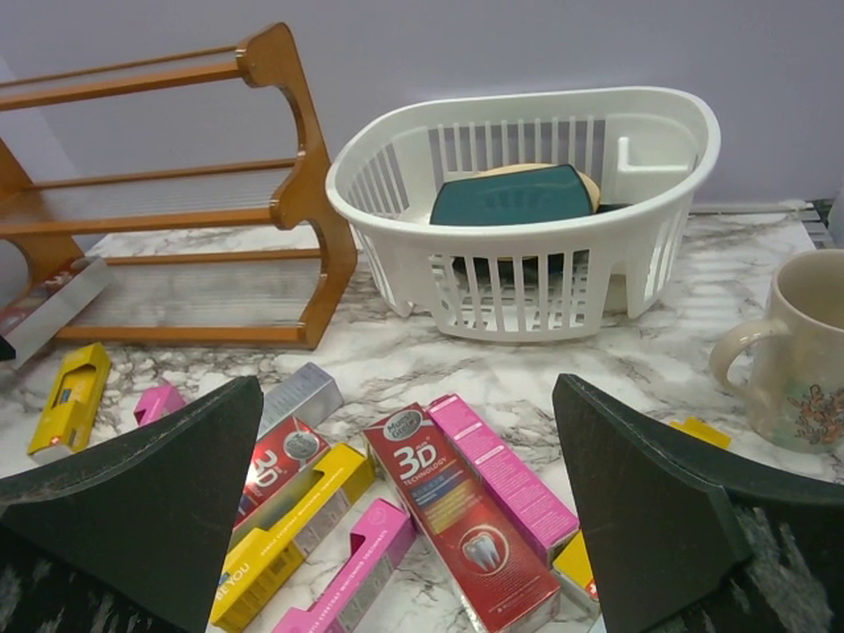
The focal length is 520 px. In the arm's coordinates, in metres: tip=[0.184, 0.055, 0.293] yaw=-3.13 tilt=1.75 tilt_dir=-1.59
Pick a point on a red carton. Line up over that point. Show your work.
Red carton: pixel (508, 590)
Spot straight below the gripper: below the picture
Offset right in the picture ≈ 0.016 m
Offset up in the picture ≈ 0.041 m
Picture right, in the arm's axes = (cos(yaw), sin(yaw)) = (cos(-3.13), sin(-3.13)) = (-1.000, -0.012)
Picture up, in the arm's axes = (-sin(yaw), cos(yaw)) = (0.012, -1.000)
Move = offset right × picture right + offset up × picture up = 0.016 × (-1.000, -0.012) + 0.041 × (0.012, -1.000) = (-0.016, -0.041) m
Goal = tip + move = (0.184, 0.055) + (-0.016, -0.041) = (0.168, 0.014) m
Length of the move = √((-0.016)² + (-0.041)²) = 0.044 m
Lined up before the move (within 0.02 m)? 0.044 ≥ 0.02, so no
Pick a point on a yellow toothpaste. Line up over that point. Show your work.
Yellow toothpaste: pixel (265, 559)
Spot straight below the gripper: below the picture
Offset right in the picture ≈ -0.158 m
Offset up in the picture ≈ 0.079 m
Picture right, in the arm's axes = (cos(yaw), sin(yaw)) = (cos(-3.13), sin(-3.13)) = (-1.000, -0.012)
Picture up, in the arm's axes = (-sin(yaw), cos(yaw)) = (0.012, -1.000)
Move = offset right × picture right + offset up × picture up = -0.158 × (-1.000, -0.012) + 0.079 × (0.012, -1.000) = (0.159, -0.077) m
Goal = tip + move = (0.184, 0.055) + (0.159, -0.077) = (0.343, -0.022) m
Length of the move = √(0.159² + (-0.077)²) = 0.177 m
Lined up before the move (within 0.02 m)? 0.177 ≥ 0.02, so no
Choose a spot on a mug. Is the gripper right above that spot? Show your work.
Mug: pixel (793, 394)
Spot straight below the gripper: below the picture
Offset right in the picture ≈ 0.239 m
Offset up in the picture ≈ 0.148 m
Picture right, in the arm's axes = (cos(yaw), sin(yaw)) = (cos(-3.13), sin(-3.13)) = (-1.000, -0.012)
Picture up, in the arm's axes = (-sin(yaw), cos(yaw)) = (0.012, -1.000)
Move = offset right × picture right + offset up × picture up = 0.239 × (-1.000, -0.012) + 0.148 × (0.012, -1.000) = (-0.237, -0.151) m
Goal = tip + move = (0.184, 0.055) + (-0.237, -0.151) = (-0.053, -0.096) m
Length of the move = √((-0.237)² + (-0.151)²) = 0.281 m
Lined up (within 0.02 m)? 0.281 ≥ 0.02, so no
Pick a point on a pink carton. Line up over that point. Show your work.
Pink carton: pixel (546, 524)
Spot straight below the gripper: below the picture
Offset right in the picture ≈ 0.049 m
Offset up in the picture ≈ 0.086 m
Picture right, in the arm's axes = (cos(yaw), sin(yaw)) = (cos(-3.13), sin(-3.13)) = (-1.000, -0.012)
Picture up, in the arm's axes = (-sin(yaw), cos(yaw)) = (0.012, -1.000)
Move = offset right × picture right + offset up × picture up = 0.049 × (-1.000, -0.012) + 0.086 × (0.012, -1.000) = (-0.048, -0.087) m
Goal = tip + move = (0.184, 0.055) + (-0.048, -0.087) = (0.136, -0.032) m
Length of the move = √((-0.048)² + (-0.087)²) = 0.099 m
Lined up before the move (within 0.02 m)? 0.099 ≥ 0.02, so no
